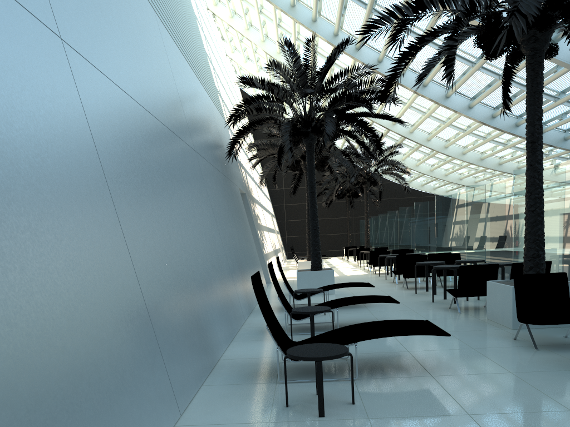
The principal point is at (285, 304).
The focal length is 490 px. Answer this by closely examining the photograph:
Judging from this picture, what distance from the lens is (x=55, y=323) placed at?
2.69 metres

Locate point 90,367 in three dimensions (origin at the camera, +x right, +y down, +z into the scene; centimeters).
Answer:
(-118, 39, 294)

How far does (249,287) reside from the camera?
36.5ft

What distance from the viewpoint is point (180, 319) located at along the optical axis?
5.06 metres

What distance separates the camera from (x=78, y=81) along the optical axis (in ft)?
13.2

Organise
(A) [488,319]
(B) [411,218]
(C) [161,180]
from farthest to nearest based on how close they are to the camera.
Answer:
(B) [411,218]
(A) [488,319]
(C) [161,180]

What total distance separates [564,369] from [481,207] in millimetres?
8357

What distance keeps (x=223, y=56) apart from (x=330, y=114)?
17580 millimetres

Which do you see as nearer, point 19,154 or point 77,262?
point 19,154

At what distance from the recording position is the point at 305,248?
37.9 metres

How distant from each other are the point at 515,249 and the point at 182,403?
806 cm

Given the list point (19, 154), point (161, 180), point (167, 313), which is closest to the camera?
point (19, 154)

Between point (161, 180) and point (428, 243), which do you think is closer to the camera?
point (161, 180)

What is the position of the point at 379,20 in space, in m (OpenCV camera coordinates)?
(1.41, -4.20, 7.19)

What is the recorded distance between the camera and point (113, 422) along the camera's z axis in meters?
3.05

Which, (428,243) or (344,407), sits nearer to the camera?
(344,407)

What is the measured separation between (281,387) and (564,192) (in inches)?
274

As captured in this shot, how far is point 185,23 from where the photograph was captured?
12.9 metres

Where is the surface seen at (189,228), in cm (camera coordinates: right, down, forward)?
(-131, -103, 667)

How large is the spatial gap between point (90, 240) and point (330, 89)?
9.91 m

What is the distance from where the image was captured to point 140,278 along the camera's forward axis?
13.9ft

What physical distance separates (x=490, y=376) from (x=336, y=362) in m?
1.73

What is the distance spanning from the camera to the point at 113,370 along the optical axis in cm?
324
